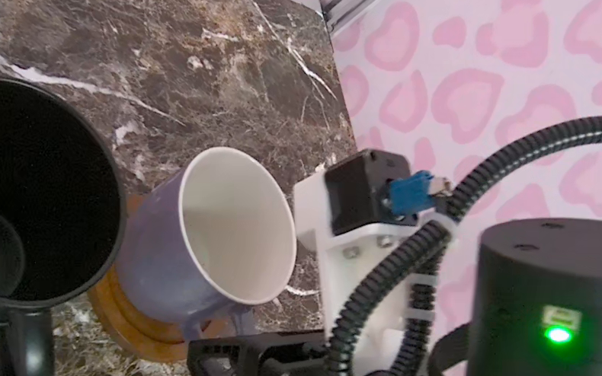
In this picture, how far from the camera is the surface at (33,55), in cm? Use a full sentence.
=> The range from the camera to the surface at (33,55) is 33.8 centimetres.
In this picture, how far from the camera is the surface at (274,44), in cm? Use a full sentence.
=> The range from the camera to the surface at (274,44) is 54.5 centimetres.
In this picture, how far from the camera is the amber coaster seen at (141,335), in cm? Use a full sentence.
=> The range from the camera to the amber coaster seen at (141,335) is 30.8 centimetres.
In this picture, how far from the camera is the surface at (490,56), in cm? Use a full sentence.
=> The range from the camera to the surface at (490,56) is 58.4 centimetres.
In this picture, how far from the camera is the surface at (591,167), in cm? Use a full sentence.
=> The range from the camera to the surface at (591,167) is 52.0 centimetres.
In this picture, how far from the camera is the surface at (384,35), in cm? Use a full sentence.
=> The range from the camera to the surface at (384,35) is 66.6 centimetres.
